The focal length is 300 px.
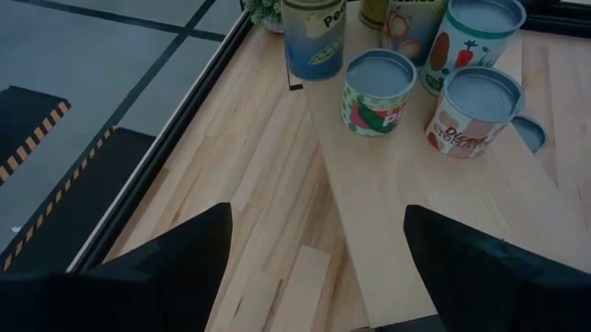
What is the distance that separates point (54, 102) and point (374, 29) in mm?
2082

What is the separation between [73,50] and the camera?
2.100m

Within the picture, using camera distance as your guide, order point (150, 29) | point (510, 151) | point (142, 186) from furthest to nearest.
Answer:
1. point (150, 29)
2. point (142, 186)
3. point (510, 151)

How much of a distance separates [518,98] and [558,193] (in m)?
0.096

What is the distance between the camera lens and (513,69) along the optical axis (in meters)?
0.534

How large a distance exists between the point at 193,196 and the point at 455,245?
1.384 ft

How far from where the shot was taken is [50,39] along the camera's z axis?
2177mm

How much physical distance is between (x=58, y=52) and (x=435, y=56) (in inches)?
105.00

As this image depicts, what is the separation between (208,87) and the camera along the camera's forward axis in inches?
21.82

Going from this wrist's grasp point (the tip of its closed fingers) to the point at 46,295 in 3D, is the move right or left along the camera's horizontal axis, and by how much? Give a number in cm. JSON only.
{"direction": "left", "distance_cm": 4.0}

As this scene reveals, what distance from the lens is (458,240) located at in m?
0.078

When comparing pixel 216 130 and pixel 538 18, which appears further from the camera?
pixel 538 18

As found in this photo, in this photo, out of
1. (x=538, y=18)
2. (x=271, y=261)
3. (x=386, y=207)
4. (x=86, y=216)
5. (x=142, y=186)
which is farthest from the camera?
(x=86, y=216)

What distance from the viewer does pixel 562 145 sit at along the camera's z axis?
0.454 metres

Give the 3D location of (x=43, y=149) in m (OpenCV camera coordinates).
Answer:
(-1.424, -0.109, 1.658)

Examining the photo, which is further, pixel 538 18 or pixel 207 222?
pixel 538 18

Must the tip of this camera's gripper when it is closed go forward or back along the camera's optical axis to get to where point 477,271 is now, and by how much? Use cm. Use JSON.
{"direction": "back", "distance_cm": 3.8}

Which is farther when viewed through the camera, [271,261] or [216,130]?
[216,130]

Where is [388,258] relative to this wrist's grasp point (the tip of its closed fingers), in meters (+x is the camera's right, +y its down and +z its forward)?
(0.064, 0.055, 0.135)

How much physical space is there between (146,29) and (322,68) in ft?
7.745

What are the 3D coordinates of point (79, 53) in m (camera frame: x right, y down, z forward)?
(-1.527, -0.809, 2.073)

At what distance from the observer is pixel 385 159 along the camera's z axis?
0.292 metres

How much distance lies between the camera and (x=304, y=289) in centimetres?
37.5

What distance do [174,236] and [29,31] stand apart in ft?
10.243

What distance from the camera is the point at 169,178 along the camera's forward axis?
0.468 meters

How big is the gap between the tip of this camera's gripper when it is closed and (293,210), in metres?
0.322

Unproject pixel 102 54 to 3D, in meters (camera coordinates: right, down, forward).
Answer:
(-1.358, -0.795, 2.053)
